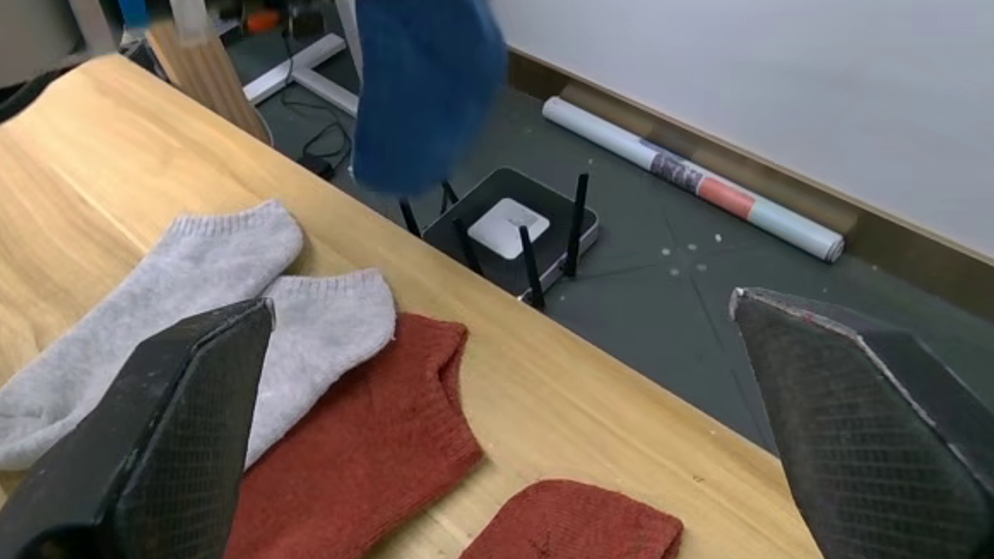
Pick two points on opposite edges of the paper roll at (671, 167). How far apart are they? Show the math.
Actual size ≈ 62.6 cm
Endpoints: (545, 104), (840, 252)
Size in pixels = √((840 − 545)² + (252 − 104)²) = 330 px
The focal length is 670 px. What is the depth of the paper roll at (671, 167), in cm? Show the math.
Depth = focal length × actual size ÷ size in pixels = 670 × 62.6 ÷ 330 = 127.1 cm
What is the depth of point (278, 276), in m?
0.35
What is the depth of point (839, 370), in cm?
7.6
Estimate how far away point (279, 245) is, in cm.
36.0
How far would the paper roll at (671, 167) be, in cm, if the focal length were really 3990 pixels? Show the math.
Depth = focal length × actual size ÷ size in pixels = 3990 × 62.6 ÷ 330 = 756.9 cm
